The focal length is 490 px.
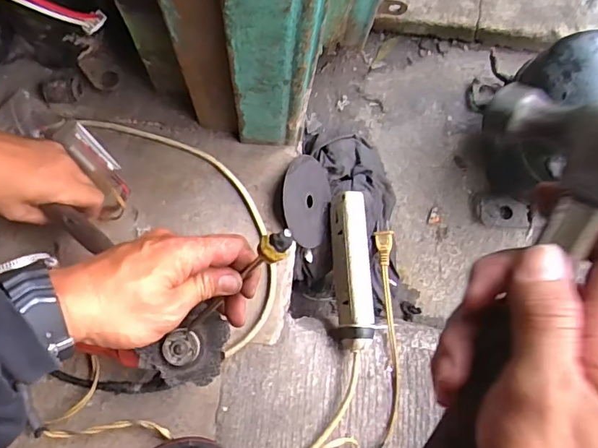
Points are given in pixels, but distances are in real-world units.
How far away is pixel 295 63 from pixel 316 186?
22.5 cm

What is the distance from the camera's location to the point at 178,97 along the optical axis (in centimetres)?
52.7

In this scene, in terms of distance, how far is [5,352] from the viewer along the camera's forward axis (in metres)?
0.266

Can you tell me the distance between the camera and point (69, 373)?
490mm

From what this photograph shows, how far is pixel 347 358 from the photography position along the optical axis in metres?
0.553

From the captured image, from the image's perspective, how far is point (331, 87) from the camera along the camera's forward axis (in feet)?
2.202

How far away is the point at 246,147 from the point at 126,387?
282 mm

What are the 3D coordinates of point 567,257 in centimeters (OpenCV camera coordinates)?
(11.6, 1.5, 21.5)

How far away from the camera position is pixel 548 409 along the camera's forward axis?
0.180 meters

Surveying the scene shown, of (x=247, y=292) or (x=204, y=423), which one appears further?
(x=204, y=423)

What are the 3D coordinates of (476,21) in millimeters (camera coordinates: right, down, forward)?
(240, -273, 668)

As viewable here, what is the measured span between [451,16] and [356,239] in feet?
1.120

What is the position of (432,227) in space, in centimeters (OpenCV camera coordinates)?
(17.5, 0.5, 65.1)

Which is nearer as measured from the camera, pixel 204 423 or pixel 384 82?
pixel 204 423

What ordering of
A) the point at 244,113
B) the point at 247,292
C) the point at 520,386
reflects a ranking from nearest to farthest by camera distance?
the point at 520,386, the point at 247,292, the point at 244,113

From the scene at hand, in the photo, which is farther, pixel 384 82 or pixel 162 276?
pixel 384 82

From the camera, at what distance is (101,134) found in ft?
1.736

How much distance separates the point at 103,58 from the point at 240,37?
9.92 inches

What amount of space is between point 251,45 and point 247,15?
0.035m

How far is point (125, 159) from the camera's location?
53.4 centimetres

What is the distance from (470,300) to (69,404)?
42.5 cm

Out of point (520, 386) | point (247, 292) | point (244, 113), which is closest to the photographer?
point (520, 386)

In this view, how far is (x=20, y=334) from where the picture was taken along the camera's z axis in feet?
0.895
